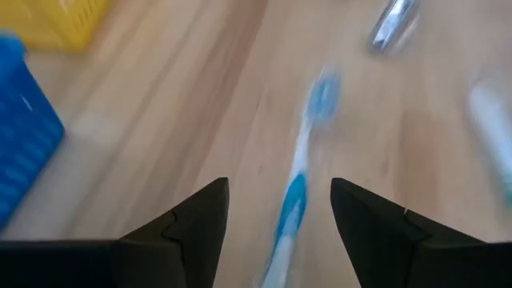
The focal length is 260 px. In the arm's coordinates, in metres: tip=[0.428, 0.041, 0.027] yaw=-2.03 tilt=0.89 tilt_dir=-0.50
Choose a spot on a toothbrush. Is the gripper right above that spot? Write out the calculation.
Toothbrush: pixel (321, 108)
Where the gripper would land: (275, 211)
Gap right in the image ≈ 0.031 m
Gap up in the image ≈ 0.066 m
Image right, in the arm's axes = (cos(yaw), sin(yaw)) = (cos(-2.03), sin(-2.03)) = (-0.443, -0.896)
Image up, in the arm's axes = (-sin(yaw), cos(yaw)) = (0.896, -0.443)
Move = gap right × image right + gap up × image up = 0.031 × (-0.443, -0.896) + 0.066 × (0.896, -0.443) = (0.045, -0.057) m
Goal = tip + move = (0.428, 0.041) + (0.045, -0.057) = (0.473, -0.016) m
Length of the move = √(0.045² + (-0.057)²) = 0.073 m
Lined up (within 0.02 m)? 0.073 ≥ 0.02, so no
